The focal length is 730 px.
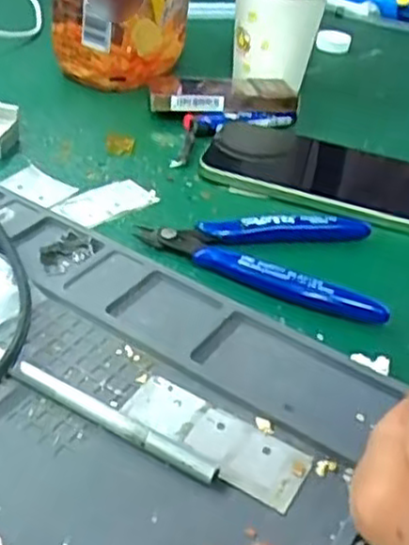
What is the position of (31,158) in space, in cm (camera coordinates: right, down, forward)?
(-10.5, -6.9, 43.3)

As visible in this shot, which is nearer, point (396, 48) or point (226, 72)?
point (226, 72)

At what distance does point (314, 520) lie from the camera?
25.3 cm

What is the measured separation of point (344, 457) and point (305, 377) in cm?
4.2

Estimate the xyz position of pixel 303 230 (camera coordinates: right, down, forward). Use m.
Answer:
(0.052, -0.023, 0.391)

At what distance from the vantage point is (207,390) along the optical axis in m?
0.293

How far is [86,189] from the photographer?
0.413 metres

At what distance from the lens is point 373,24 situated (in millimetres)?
747

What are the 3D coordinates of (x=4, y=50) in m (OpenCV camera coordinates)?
(-0.160, -0.178, 0.562)

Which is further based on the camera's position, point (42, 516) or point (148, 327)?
point (148, 327)

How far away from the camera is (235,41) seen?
0.548m

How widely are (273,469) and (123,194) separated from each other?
0.636 ft

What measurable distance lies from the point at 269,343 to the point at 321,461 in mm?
61

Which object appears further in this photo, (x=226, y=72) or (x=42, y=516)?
(x=226, y=72)

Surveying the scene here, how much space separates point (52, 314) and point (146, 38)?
277 mm

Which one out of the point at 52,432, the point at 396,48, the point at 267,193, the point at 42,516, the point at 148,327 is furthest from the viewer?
the point at 396,48

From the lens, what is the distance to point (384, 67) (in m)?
0.676

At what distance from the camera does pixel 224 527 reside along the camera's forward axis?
24.7 centimetres

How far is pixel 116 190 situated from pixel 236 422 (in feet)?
0.574

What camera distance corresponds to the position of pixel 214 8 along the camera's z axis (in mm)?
705

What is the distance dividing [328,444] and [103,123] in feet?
0.948

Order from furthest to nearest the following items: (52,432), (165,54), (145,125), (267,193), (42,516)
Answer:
(165,54) > (145,125) > (267,193) > (52,432) > (42,516)

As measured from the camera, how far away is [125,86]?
52.7 centimetres
